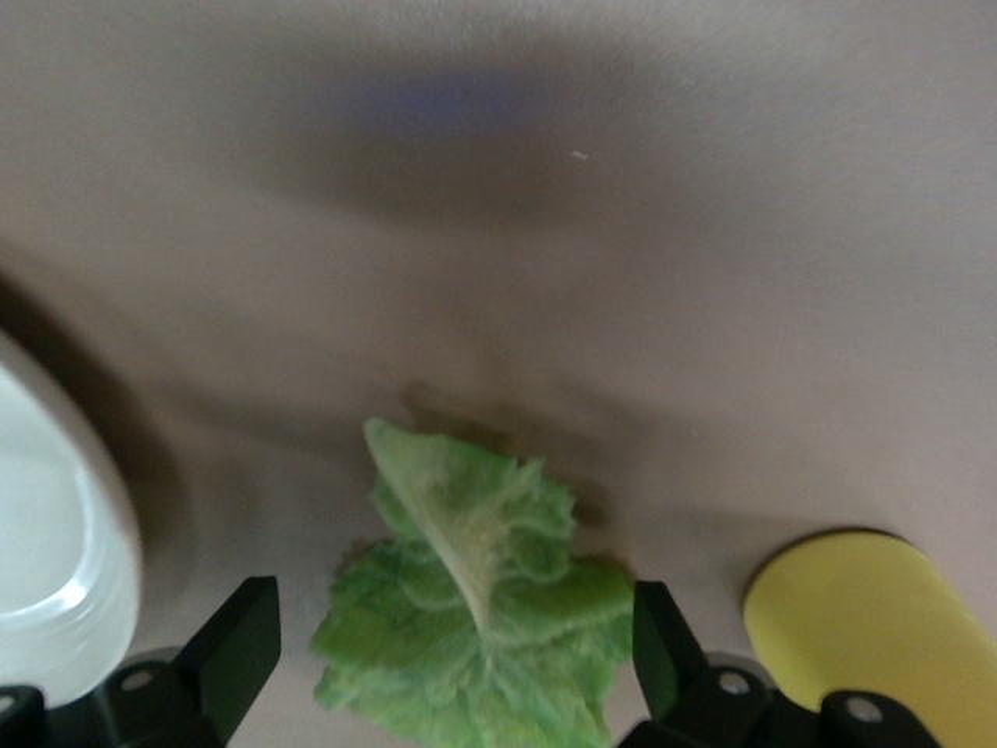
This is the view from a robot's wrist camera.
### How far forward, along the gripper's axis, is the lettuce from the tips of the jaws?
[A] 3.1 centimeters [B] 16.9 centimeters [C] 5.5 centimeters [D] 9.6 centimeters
A

